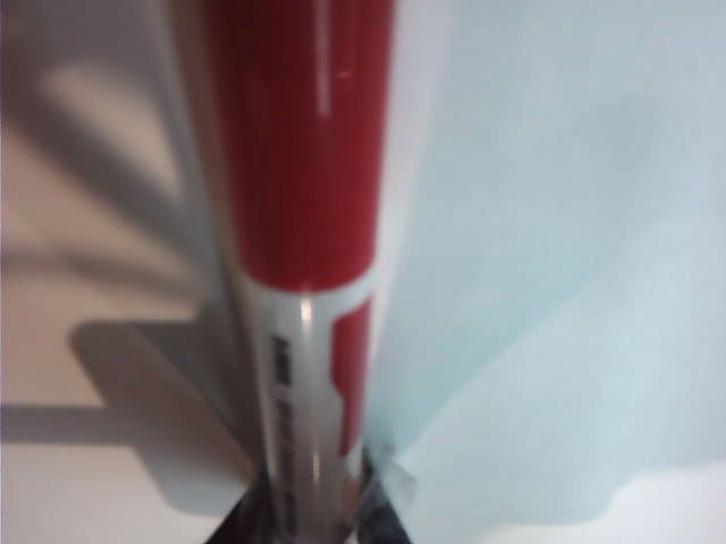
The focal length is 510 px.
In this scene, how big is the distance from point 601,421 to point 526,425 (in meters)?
0.013

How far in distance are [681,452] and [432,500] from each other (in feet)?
0.163

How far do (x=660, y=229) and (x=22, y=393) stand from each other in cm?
10.5

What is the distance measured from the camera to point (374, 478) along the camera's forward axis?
10.2cm

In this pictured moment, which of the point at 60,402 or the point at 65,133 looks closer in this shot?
the point at 65,133

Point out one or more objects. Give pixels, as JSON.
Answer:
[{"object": "red marker", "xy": [300, 228]}]

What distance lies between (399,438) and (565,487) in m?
0.037

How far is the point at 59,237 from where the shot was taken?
0.070 meters

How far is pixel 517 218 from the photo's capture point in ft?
0.216

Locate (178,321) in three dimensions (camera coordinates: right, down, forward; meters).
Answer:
(-0.029, 0.008, 0.080)

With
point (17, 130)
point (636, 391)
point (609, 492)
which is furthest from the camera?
point (609, 492)

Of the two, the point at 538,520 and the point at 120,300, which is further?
the point at 538,520

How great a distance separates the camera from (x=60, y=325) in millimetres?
80

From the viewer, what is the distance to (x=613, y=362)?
0.266 feet

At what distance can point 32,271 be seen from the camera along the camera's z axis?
73 mm

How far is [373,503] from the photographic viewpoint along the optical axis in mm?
85

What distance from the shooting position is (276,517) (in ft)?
0.326

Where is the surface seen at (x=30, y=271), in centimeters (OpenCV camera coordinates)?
(-4.8, 0.0, 7.3)
